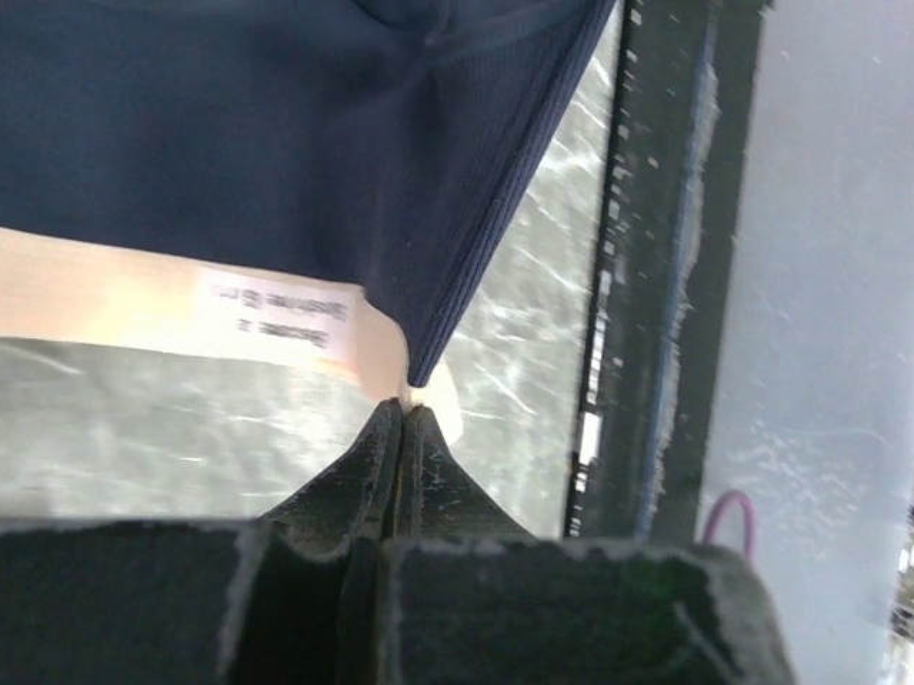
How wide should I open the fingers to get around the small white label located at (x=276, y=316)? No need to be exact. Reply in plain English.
Looks like 3 centimeters.
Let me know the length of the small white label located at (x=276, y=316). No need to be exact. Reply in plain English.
Looks like 6 centimeters.
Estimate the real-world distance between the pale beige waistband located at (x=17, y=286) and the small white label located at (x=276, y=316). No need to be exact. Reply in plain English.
They're about 9 centimeters apart.
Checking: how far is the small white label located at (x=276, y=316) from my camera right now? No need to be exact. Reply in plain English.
25 centimeters, roughly.
